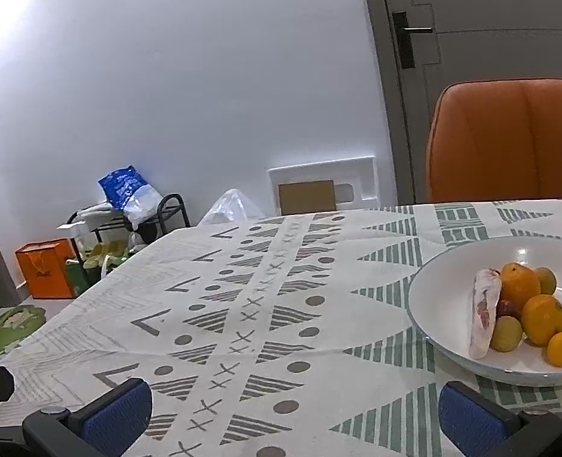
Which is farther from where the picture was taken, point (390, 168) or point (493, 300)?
point (390, 168)

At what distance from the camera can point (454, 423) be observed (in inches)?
4.37

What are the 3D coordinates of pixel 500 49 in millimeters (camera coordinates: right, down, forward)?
(837, -717, 1501)

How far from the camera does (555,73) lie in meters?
1.456

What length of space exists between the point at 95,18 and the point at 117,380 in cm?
208.1

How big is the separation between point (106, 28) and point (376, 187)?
4.877 ft

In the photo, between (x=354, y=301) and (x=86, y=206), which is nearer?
(x=354, y=301)

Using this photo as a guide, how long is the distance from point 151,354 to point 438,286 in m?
0.274

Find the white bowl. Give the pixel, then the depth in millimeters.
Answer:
(437, 276), 379 millimeters

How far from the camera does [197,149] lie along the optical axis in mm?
2033

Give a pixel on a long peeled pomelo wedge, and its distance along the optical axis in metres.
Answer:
(485, 318), 0.293 metres

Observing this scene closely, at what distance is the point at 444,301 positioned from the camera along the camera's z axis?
362mm

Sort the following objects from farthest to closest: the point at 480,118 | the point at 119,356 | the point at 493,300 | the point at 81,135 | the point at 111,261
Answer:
the point at 81,135 → the point at 111,261 → the point at 480,118 → the point at 119,356 → the point at 493,300

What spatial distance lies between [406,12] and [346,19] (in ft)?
0.786

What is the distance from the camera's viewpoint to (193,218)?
2.166m

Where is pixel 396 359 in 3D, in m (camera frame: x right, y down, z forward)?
(0.090, 0.100, 0.330)

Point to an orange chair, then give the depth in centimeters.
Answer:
[538,143], 78.5 centimeters

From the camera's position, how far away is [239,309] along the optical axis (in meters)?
0.445

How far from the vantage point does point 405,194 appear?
72.04 inches

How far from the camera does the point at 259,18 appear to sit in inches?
68.36
